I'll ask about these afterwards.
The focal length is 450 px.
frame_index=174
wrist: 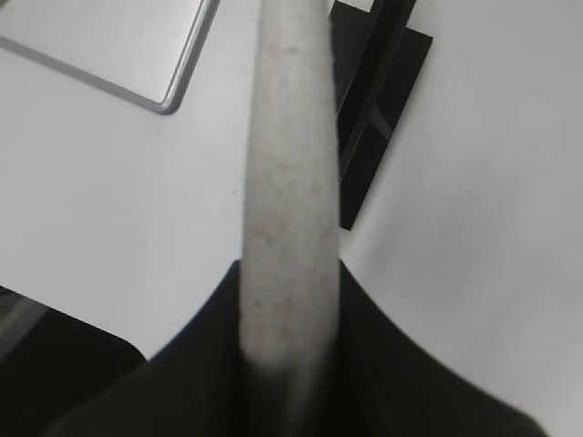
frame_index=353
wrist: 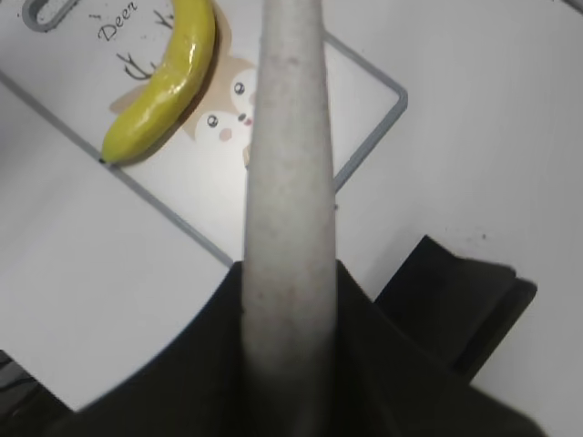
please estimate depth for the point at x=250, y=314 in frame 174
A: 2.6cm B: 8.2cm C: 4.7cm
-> B
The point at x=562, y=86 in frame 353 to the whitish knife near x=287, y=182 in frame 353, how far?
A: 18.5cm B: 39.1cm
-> B
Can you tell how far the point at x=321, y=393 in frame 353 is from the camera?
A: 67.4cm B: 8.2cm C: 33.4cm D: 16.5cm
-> B
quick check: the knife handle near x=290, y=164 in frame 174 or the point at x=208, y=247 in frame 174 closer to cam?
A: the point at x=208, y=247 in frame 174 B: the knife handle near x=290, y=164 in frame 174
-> B
